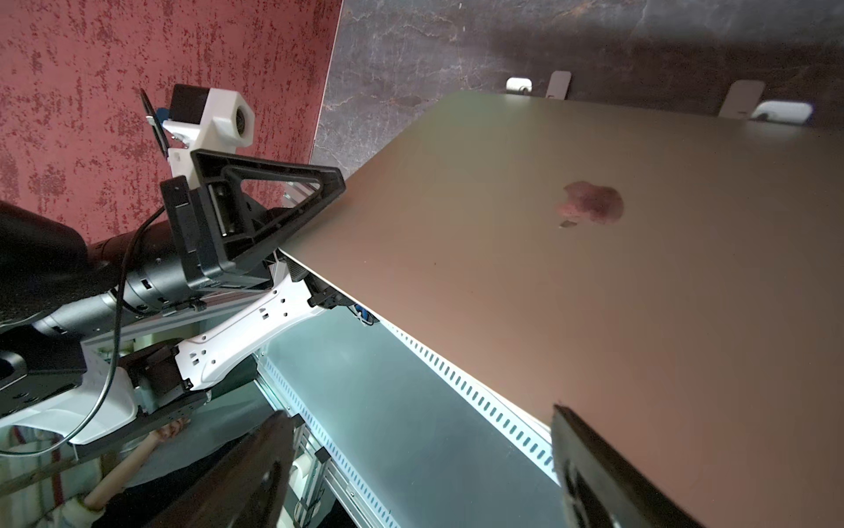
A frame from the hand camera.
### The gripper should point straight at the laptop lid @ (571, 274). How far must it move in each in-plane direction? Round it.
Right 7 centimeters, up 2 centimeters.

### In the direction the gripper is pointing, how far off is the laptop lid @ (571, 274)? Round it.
6 centimeters.

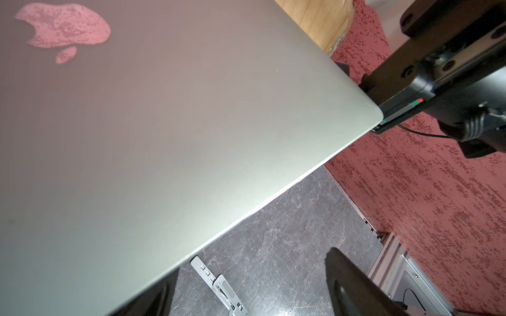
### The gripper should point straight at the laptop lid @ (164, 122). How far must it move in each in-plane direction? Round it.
Left 4 centimeters, up 6 centimeters.

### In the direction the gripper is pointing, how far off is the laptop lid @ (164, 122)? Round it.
2 centimeters.

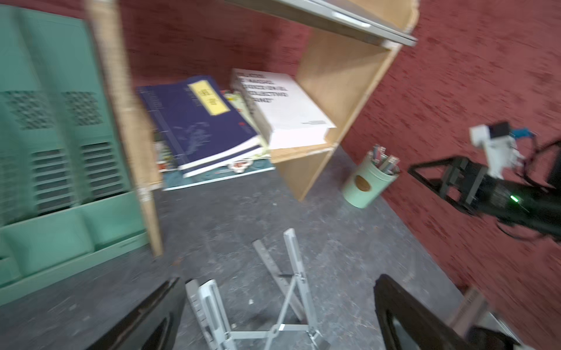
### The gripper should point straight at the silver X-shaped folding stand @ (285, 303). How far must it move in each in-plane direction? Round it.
Right 1 centimeter, down 24 centimeters.

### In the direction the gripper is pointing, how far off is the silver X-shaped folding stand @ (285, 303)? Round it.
14 centimeters.

